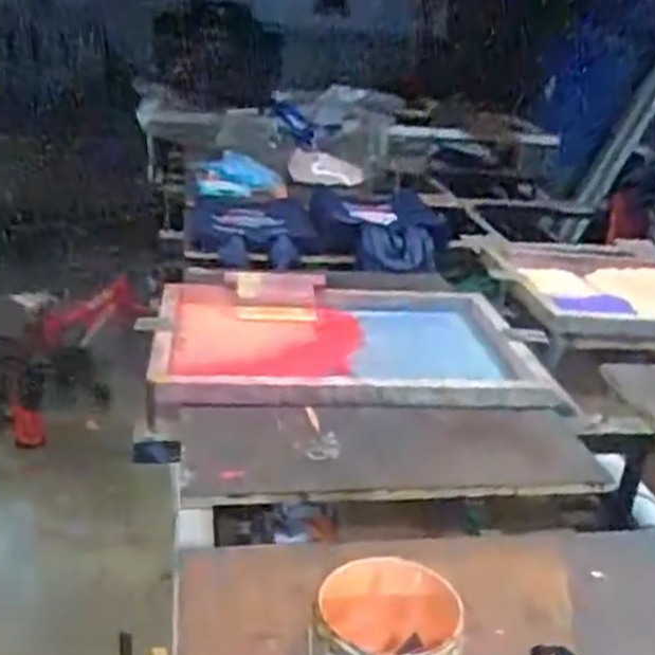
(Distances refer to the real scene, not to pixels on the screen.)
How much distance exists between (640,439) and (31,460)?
1.981 metres

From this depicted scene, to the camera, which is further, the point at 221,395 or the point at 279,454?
the point at 221,395

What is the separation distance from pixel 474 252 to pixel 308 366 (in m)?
1.158

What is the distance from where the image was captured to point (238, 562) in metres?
0.939

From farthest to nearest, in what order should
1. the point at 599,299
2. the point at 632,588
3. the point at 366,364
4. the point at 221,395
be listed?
the point at 599,299, the point at 366,364, the point at 221,395, the point at 632,588

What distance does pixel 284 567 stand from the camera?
90.4 cm

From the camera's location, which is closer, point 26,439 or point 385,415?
point 385,415

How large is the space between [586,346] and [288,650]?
1.175m

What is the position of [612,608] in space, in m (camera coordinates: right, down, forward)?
(0.357, 0.353, 1.013)

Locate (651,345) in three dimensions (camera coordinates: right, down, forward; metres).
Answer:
(0.713, 0.040, 1.799)

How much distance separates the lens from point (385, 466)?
49.59 inches

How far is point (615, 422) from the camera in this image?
138.8 centimetres

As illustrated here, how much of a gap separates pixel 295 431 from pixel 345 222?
1.108 meters

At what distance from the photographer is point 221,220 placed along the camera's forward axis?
2.312m

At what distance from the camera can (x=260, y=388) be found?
4.364 feet

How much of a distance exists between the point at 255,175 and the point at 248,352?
1.213 m

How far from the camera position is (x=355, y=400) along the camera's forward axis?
1352mm

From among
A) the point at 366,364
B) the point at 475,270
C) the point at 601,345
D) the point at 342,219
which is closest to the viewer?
the point at 366,364

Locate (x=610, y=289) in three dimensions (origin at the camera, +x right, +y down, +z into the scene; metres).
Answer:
(0.703, -0.095, 2.039)

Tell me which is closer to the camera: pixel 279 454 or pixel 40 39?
pixel 279 454

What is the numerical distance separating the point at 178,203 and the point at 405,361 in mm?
1469

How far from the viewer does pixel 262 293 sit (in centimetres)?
173.5

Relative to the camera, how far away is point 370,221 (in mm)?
2345
